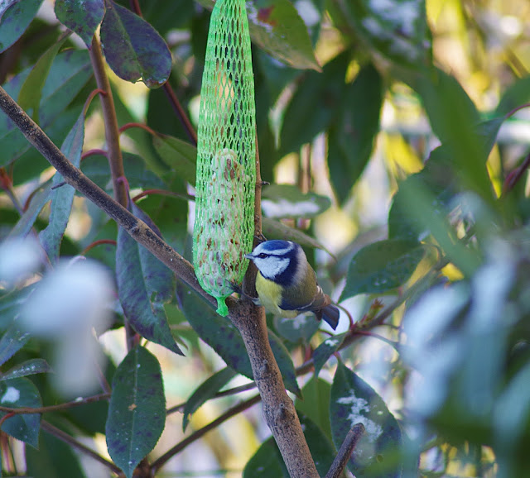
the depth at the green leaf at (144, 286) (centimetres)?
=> 87.5
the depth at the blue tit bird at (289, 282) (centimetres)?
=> 89.0
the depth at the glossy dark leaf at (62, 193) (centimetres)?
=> 84.0
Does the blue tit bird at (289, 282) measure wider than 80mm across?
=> No.
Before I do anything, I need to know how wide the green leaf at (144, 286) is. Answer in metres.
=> 0.055
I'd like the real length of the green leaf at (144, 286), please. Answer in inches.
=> 5.6
